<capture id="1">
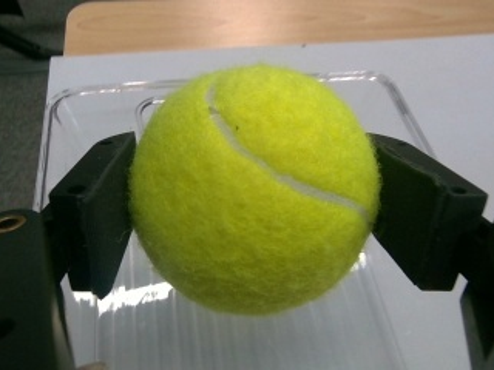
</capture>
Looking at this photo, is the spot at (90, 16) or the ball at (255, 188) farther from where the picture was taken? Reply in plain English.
The spot at (90, 16) is farther.
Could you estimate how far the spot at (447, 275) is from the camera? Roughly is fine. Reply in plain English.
Estimated at 8 cm.
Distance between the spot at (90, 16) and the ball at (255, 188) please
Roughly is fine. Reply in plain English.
Around 32 cm.
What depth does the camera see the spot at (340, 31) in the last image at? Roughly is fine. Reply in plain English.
About 34 cm.
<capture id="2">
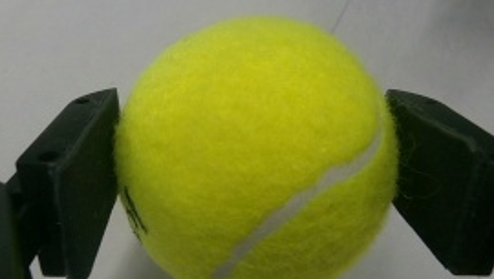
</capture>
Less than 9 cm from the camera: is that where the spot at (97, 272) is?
Nope
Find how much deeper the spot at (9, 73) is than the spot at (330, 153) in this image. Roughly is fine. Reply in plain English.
Around 7 cm, I think.
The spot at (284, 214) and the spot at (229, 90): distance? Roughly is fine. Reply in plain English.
It comes to 3 cm.
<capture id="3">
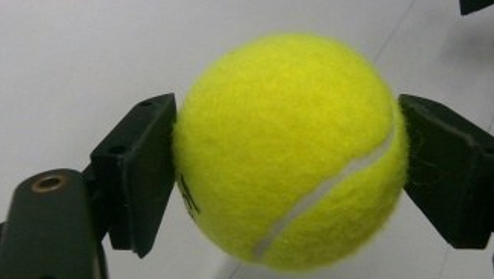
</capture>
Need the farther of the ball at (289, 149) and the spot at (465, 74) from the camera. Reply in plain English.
The spot at (465, 74) is the more distant one.
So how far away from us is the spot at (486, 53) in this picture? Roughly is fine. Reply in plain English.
It's roughly 26 cm from the lens.
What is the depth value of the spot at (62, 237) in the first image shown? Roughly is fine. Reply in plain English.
7 cm.
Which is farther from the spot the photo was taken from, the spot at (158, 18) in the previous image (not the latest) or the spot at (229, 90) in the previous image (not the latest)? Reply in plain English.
The spot at (158, 18) in the previous image (not the latest) lies farther out.
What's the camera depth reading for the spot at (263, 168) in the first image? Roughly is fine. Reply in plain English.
About 7 cm from the camera.
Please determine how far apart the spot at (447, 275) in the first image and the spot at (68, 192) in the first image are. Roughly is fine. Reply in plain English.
About 9 cm, straight-line.
